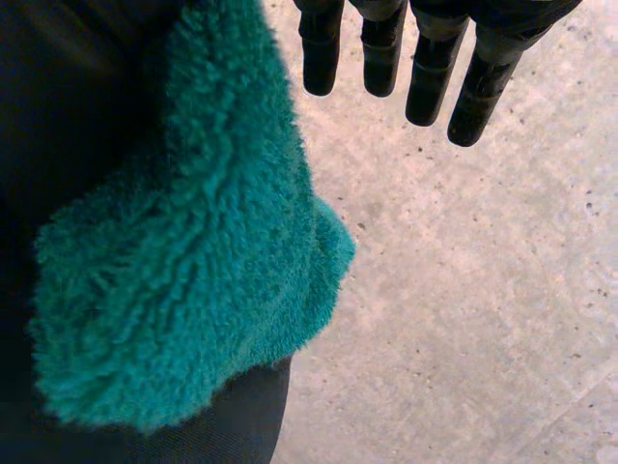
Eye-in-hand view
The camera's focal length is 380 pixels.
Question: How much distance separates the camera from the spot at 323,140 (cm)? Reply in plain English.
Answer: Estimated at 56.5 centimetres.

Question: Along the viewing direction, how far away is the spot at 595,132 (cm)? Reply in plain English.
Answer: Looks like 57.4 centimetres.

Question: Camera distance of the spot at 394,247 (cm)? Reply in plain English.
Answer: Looks like 59.2 centimetres.

Question: Where along the depth axis is the spot at 407,296, counting from the camera (cm)? Reply in plain English.
Answer: The depth is 60.4 centimetres.

Question: please estimate depth for the spot at 313,170
[cm] Reply in plain English.
Answer: Roughly 57.1 centimetres from the viewpoint.

